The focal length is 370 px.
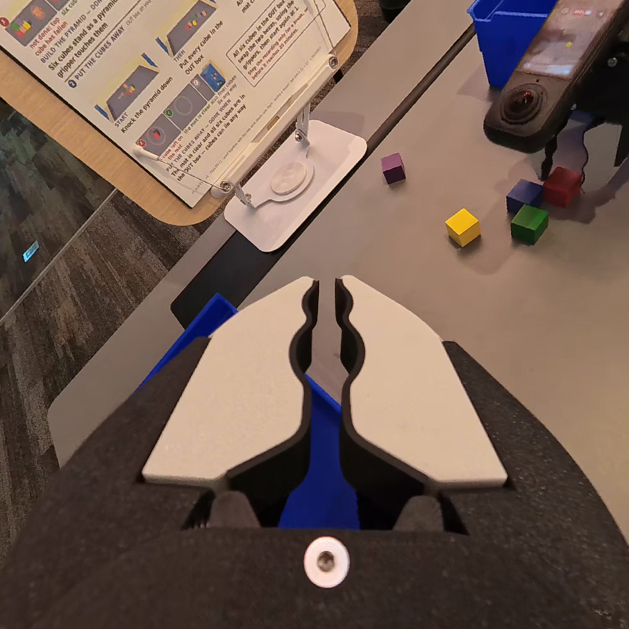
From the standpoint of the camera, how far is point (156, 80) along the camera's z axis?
0.369 m

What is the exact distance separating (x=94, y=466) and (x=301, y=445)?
36 mm

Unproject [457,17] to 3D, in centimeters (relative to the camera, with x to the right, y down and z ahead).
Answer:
(22.5, -46.8, 55.7)

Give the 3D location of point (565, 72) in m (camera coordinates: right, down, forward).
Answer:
(0.157, -0.151, 0.218)

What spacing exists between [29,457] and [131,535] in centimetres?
229.1

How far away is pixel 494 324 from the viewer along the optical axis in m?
0.357

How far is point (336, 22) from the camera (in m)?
0.415

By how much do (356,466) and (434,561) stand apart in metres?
0.025

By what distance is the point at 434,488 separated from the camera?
0.063 m

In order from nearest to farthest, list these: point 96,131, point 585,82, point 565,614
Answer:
point 565,614, point 585,82, point 96,131

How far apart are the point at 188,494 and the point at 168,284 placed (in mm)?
608

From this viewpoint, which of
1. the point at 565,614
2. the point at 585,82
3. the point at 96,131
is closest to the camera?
the point at 565,614

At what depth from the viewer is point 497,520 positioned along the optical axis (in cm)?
5.8

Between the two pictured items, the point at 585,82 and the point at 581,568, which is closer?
the point at 581,568

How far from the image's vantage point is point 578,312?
32.6cm

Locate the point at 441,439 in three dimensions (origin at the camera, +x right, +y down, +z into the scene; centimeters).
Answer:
(2.5, 2.4, 7.0)

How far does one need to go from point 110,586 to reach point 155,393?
3.7 cm

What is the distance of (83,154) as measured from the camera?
0.368 m

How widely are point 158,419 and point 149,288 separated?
6.620 ft

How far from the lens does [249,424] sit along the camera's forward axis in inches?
2.91

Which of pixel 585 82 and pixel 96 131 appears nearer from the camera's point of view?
pixel 585 82

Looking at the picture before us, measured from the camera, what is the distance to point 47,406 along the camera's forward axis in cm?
193.1

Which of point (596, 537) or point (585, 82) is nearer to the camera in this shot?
point (596, 537)
